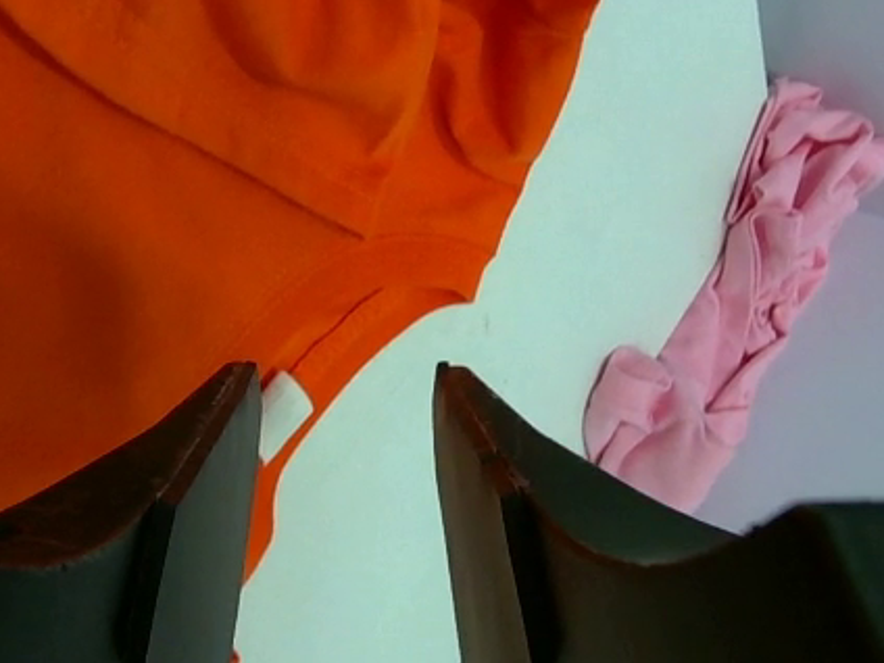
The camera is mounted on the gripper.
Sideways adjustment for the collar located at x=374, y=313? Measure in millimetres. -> right 10 millimetres
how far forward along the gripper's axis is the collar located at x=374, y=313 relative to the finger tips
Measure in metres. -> 0.100 metres
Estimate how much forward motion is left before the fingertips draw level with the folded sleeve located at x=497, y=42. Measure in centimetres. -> 15.0 centimetres
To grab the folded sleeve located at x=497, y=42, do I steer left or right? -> right
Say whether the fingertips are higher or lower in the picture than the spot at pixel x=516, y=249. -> lower
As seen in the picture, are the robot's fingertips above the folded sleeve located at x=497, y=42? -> no
